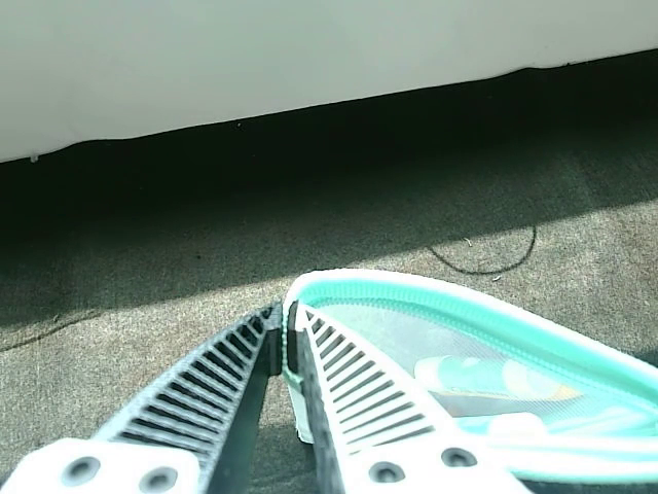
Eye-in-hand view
Estimate the camera's range to the white wall at [309, 51]. Roughly 9.2 in from the viewpoint.
Could you estimate how much farther the spot at pixel [94, 219] is from the camera than the spot at pixel [433, 51]? Looks like 3.2 in.
Need the closer of the spot at pixel [391, 200] and the spot at pixel [183, 20] to the camera. The spot at pixel [183, 20] is closer to the camera.
From the camera, how far is the spot at pixel [396, 162]? Roughly 12.8 in.
Along the viewing direction, how far away is the spot at pixel [433, 251]? Maybe 11.5 in.
How much distance lies between the white wall at [309, 51] and the spot at pixel [183, 20], point to point? I get 2.4 in.
